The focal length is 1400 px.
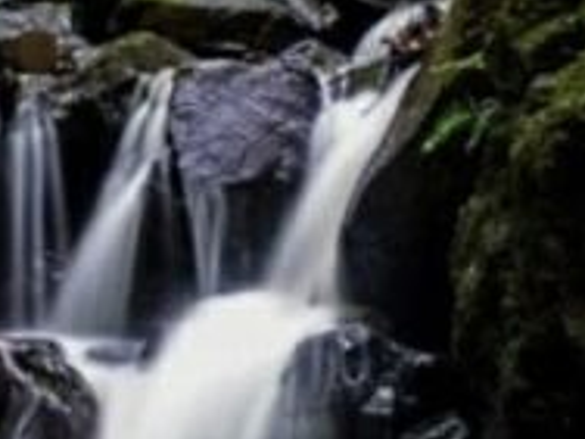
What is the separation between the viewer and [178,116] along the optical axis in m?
7.16

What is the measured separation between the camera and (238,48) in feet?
27.7

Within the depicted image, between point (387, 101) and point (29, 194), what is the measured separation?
1.89 meters

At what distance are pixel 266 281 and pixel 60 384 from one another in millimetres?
1346

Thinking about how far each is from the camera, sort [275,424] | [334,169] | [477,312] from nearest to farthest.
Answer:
1. [477,312]
2. [275,424]
3. [334,169]

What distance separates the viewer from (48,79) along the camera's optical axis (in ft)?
25.1

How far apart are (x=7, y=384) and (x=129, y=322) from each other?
134 centimetres

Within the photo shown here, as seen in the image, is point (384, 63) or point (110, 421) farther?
point (384, 63)

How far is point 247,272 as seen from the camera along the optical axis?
687 centimetres

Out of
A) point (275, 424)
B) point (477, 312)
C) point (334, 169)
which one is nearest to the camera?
point (477, 312)

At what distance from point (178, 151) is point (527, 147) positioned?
3032mm

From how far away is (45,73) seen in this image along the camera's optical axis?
7801 millimetres

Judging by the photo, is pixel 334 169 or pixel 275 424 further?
pixel 334 169

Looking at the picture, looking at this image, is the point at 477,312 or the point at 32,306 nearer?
the point at 477,312

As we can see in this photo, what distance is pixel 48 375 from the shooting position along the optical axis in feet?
19.2

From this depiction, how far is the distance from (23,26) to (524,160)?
460 centimetres

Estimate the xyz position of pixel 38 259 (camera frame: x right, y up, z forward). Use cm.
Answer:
(-131, -21, 713)

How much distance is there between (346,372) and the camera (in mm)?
5448

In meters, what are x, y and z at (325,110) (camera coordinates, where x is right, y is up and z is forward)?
(0.16, 0.56, 7.28)

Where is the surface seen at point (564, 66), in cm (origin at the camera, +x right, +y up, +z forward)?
(82, 47, 441)

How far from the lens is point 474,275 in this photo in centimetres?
465

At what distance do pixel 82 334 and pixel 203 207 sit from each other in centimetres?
88

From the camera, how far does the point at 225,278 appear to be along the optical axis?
6.89 metres
